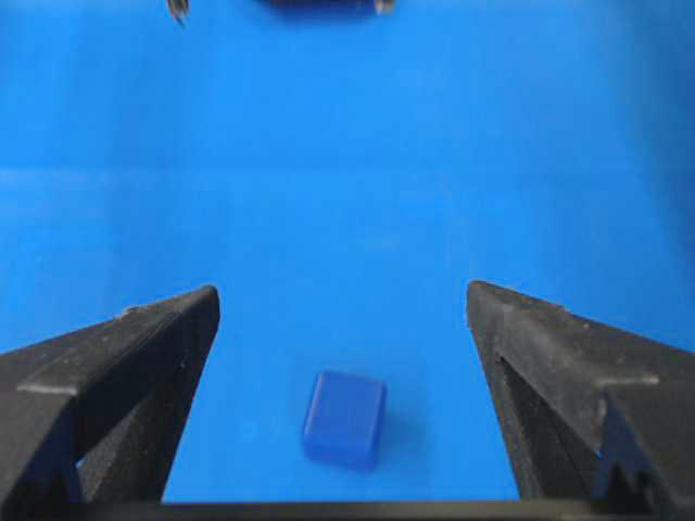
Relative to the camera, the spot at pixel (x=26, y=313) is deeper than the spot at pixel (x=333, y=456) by 6.5 centimetres.
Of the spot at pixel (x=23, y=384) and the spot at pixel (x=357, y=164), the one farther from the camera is the spot at pixel (x=357, y=164).
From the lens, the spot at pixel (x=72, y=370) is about 9.7 centimetres away.
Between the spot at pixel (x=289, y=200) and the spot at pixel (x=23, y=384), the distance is 42.5 centimetres.
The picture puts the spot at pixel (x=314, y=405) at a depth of 38.0 centimetres.
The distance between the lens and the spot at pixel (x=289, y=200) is 51.1 centimetres.
